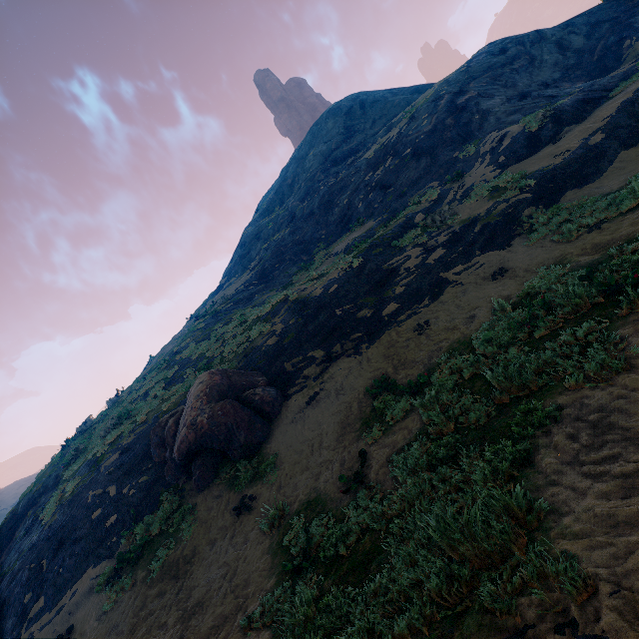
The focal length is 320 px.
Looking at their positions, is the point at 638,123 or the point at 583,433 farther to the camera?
the point at 638,123

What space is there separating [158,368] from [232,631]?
18619 mm

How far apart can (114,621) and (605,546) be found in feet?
34.0

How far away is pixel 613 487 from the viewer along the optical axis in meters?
2.38

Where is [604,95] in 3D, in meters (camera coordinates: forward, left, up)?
(14.47, -12.91, 10.15)

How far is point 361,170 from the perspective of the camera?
2658cm

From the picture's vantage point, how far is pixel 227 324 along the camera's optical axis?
830 inches

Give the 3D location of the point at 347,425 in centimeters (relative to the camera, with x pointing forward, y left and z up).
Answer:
(787, -70, -262)

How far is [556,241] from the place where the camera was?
347 inches

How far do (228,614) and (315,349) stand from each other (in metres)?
8.13

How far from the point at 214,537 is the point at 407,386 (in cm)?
589

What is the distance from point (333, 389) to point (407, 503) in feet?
18.8

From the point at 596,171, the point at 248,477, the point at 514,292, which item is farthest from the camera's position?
the point at 596,171

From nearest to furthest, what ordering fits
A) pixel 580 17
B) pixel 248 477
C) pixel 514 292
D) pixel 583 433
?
pixel 583 433, pixel 514 292, pixel 248 477, pixel 580 17

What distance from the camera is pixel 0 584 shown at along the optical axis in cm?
1300

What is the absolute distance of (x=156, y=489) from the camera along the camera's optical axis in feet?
36.8

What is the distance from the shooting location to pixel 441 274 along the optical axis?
37.8ft

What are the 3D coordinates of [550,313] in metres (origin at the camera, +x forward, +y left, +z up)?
(6.06, -4.39, 0.12)

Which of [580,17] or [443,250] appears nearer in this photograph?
[443,250]

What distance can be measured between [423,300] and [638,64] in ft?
47.7

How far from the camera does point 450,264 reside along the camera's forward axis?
11.7 m

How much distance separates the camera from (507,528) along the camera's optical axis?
2324 mm

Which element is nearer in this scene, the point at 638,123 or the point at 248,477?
the point at 248,477
